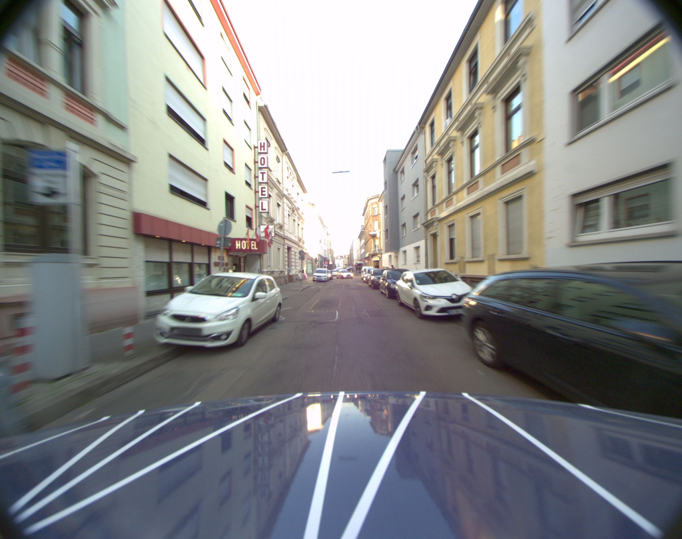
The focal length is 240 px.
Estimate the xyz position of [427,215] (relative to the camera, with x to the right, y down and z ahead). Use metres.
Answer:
(6.07, -4.02, 17.01)

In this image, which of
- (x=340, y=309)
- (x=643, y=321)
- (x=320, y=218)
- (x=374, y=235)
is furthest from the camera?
(x=320, y=218)

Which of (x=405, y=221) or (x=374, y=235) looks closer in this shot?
(x=405, y=221)

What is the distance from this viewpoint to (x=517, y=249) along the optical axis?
8.53 m

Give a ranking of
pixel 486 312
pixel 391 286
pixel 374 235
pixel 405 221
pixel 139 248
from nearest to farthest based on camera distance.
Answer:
pixel 486 312, pixel 139 248, pixel 391 286, pixel 405 221, pixel 374 235

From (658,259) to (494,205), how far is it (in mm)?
5479

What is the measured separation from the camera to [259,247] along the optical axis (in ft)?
42.0

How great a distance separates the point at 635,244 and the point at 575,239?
1.41 metres

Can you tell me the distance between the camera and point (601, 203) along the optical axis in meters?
5.62

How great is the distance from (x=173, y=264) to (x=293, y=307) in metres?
4.83

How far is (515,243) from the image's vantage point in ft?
28.3

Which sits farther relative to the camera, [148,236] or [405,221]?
[405,221]

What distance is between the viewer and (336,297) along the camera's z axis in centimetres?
1423

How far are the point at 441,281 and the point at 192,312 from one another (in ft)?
25.6

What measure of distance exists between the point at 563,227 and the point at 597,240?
0.86 m

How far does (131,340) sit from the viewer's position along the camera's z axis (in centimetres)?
557

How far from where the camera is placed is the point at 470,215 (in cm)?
1131

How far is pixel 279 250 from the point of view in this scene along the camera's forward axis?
22490 mm

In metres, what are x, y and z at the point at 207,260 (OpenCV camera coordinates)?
(-5.97, -0.51, 10.59)

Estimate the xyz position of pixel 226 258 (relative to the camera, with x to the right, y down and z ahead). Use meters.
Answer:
(-5.86, -0.71, 12.13)

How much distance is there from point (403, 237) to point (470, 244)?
488 inches

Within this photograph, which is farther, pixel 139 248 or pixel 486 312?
pixel 139 248

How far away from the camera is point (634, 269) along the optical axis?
496 cm
